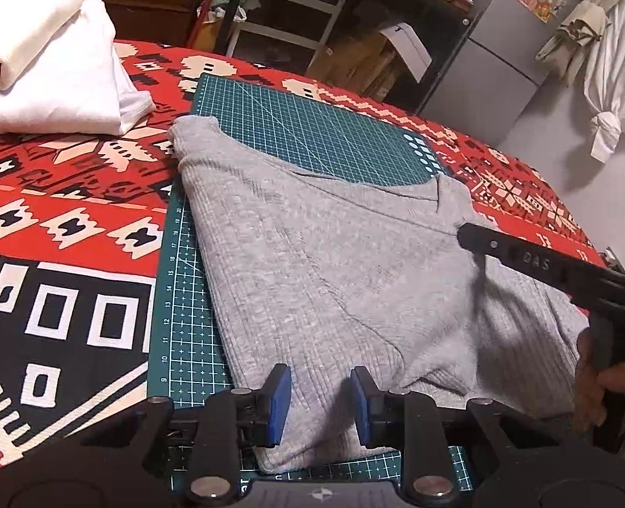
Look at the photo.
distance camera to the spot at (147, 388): 5.7 inches
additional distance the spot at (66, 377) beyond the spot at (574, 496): 3.5 inches
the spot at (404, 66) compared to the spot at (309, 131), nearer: the spot at (309, 131)
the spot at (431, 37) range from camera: 58.1 inches
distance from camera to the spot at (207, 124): 10.2 inches
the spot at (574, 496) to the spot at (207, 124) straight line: 11.1 inches
